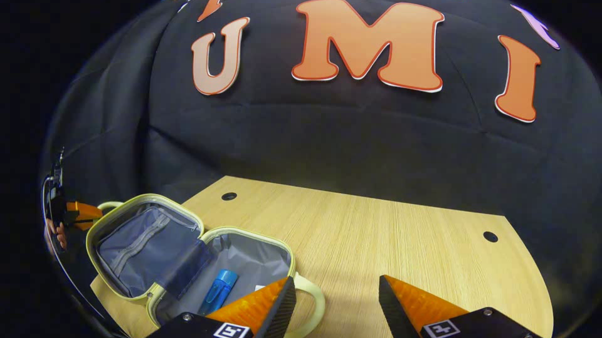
Now determine: pixel (210,155) or pixel (488,183), which is farther from the camera? Reply in plain English.
Given pixel (210,155) and pixel (488,183), the farther one from the lens is pixel (210,155).
Quick one: depth of the case @ (180,257) (cm)? Reply in plain English.
From the lens, the case @ (180,257) is about 30.6 centimetres away.
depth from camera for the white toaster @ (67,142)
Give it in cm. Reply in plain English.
The camera can't see the white toaster from here.
